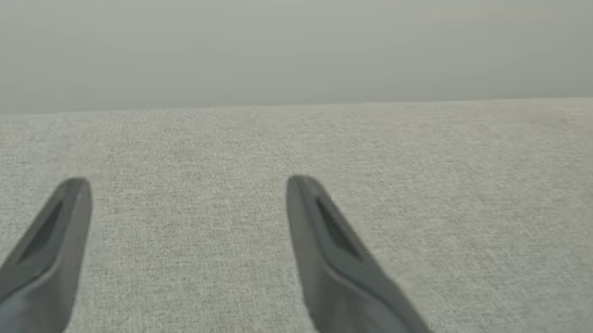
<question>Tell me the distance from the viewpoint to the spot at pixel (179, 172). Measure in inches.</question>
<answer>11.9in</answer>
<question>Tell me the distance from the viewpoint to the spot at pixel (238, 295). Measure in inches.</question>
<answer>9.0in</answer>
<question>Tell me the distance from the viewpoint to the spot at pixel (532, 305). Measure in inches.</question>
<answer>10.2in</answer>
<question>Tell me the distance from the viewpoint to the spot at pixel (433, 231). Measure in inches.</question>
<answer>11.5in</answer>
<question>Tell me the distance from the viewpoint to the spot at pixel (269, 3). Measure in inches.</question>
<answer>23.1in</answer>
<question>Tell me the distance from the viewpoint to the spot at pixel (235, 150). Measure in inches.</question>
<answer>13.2in</answer>
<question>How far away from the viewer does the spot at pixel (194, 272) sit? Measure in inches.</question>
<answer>9.3in</answer>
